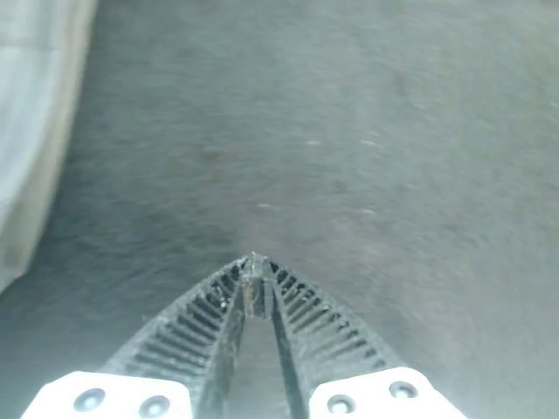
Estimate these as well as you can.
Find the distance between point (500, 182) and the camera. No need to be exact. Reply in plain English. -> Depth: 7 inches.
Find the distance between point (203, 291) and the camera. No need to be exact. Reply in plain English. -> Depth: 4 inches.
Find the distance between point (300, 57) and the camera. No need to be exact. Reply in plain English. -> Depth: 6 inches.
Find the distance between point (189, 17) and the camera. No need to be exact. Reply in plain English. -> Depth: 6 inches.
